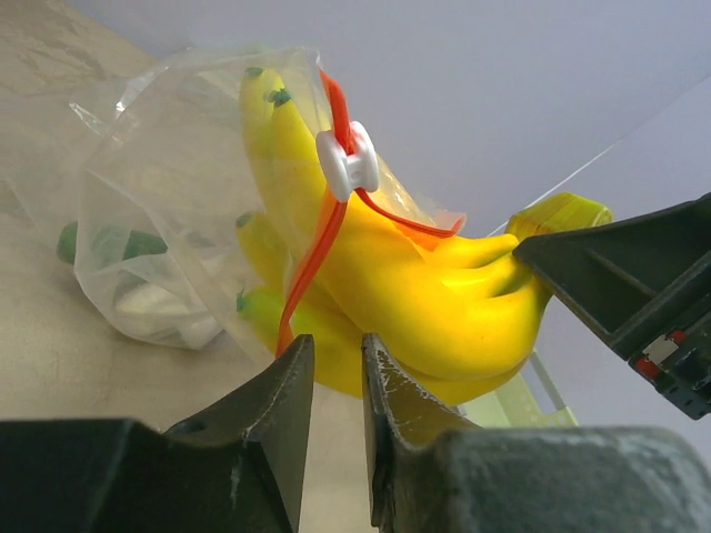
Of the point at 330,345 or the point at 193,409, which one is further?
the point at 193,409

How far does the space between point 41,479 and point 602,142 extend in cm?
94.5

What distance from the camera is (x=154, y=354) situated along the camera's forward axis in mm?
279

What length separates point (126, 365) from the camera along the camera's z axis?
26.2cm

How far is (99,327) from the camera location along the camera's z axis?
0.263 meters

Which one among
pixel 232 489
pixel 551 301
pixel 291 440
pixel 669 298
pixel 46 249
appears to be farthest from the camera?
pixel 551 301

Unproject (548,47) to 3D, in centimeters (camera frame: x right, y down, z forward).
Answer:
(27.0, -32.1, 61.6)

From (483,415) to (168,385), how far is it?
41.8 cm

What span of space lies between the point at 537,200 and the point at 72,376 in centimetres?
85.7

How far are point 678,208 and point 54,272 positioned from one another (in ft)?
1.071

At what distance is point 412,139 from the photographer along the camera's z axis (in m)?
0.682

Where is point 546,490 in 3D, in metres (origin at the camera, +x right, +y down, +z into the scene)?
(0.013, 0.015, 0.030)

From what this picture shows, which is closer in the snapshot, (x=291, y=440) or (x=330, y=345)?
(x=291, y=440)

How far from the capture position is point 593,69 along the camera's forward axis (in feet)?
2.192

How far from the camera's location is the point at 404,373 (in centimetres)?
10.5

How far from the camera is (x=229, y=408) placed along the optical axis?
8.3cm

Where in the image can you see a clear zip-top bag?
(167,200)

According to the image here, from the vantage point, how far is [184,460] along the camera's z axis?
44 millimetres
